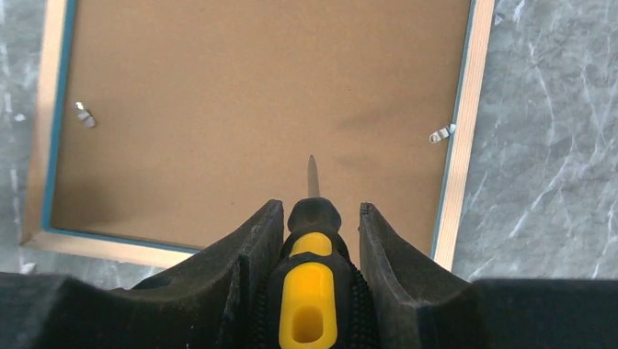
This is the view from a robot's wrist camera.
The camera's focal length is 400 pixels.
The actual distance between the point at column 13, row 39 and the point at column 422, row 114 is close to 33.5cm.
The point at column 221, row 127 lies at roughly 31.8cm from the camera.
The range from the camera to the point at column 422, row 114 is 30.7cm.
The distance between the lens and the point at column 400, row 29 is 30.3cm.
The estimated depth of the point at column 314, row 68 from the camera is 30.9cm.
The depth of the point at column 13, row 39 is 33.3cm.
